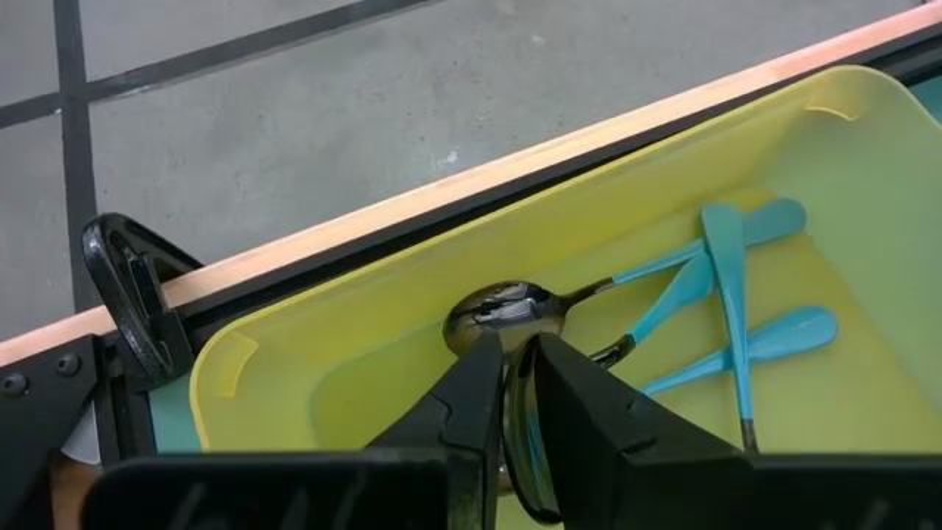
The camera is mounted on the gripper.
The arm's lateral step to align the jaws with the light-blue spoon handle at (799, 331) is 125 millimetres right.
In the left-right direction, the light-blue-handled spoon at (721, 218) is displaced from the claw by 100 millimetres right.
The TCP, moving up or down in the tool frame to center on the light-blue-handled spoon at (721, 218), needs to go 4 millimetres up.
The light-blue-handled spoon at (721, 218) has a depth from the camera of 213 millimetres.
